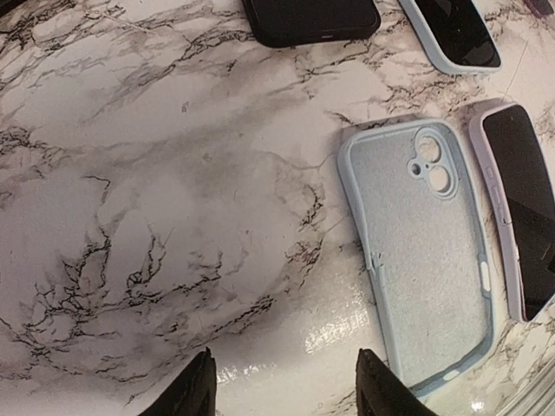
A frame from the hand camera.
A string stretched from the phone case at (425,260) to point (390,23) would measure 148 mm.
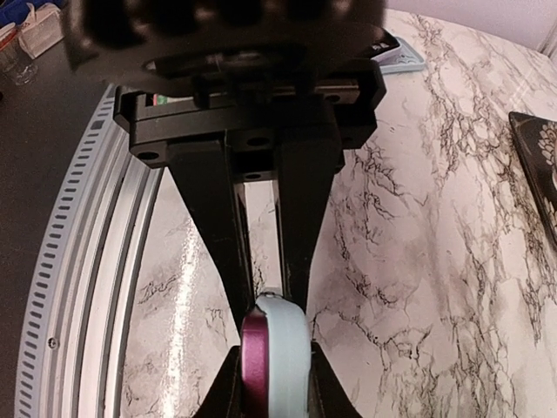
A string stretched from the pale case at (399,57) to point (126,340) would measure 451 mm.
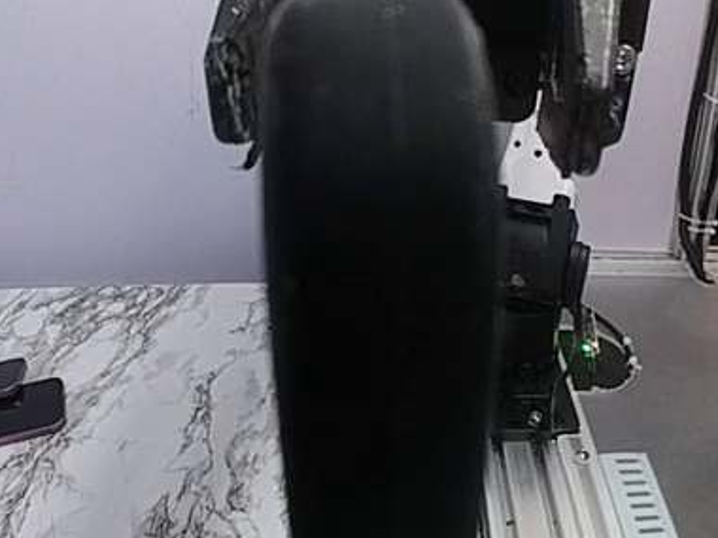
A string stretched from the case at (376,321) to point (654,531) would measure 412 mm.
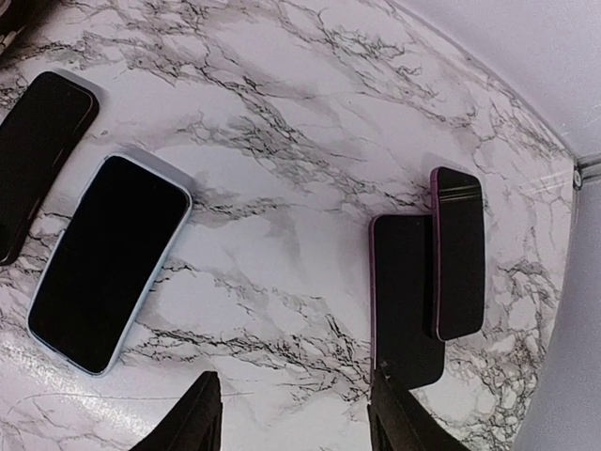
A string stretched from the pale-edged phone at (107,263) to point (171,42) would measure 187 mm.
